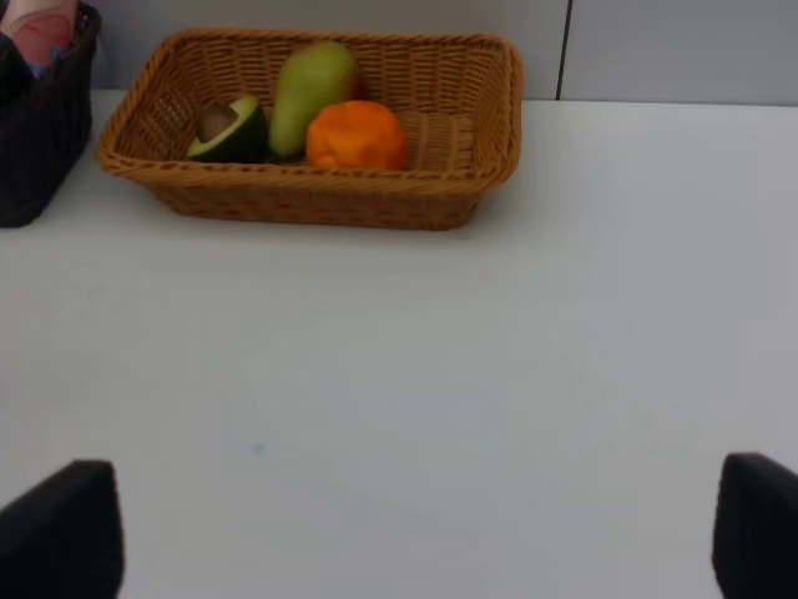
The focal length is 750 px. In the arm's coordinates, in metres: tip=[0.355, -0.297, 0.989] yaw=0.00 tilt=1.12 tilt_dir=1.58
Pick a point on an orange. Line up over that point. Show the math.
Orange: at (355, 134)
Spot straight below the gripper: below the image
Offset right in the image: about -0.033 m
Offset up in the image: about 0.387 m
Image right, in the arm's axes = (cos(yaw), sin(yaw)) = (cos(0.00), sin(0.00)) = (1.000, 0.000)
Image up, in the arm's axes = (-sin(yaw), cos(yaw)) = (0.000, 1.000)
Move = offset right * image right + offset up * image up = -0.033 * (1.000, 0.000) + 0.387 * (0.000, 1.000) = (-0.033, 0.387) m
Goal = tip + move = (0.355, -0.297) + (-0.033, 0.387) = (0.322, 0.090) m
Length of the move = sqrt((-0.033)^2 + 0.387^2) = 0.388 m
Lined up to begin with (within 0.02 m)? 0.388 >= 0.02, so no
